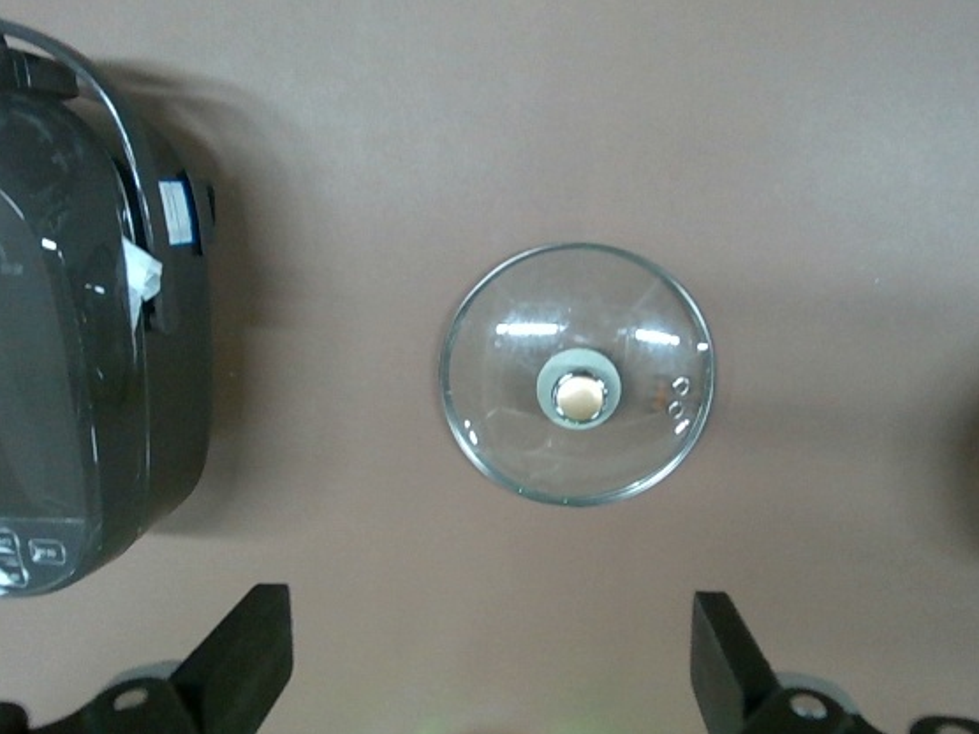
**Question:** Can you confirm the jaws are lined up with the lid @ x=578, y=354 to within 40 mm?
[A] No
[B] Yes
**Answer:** A

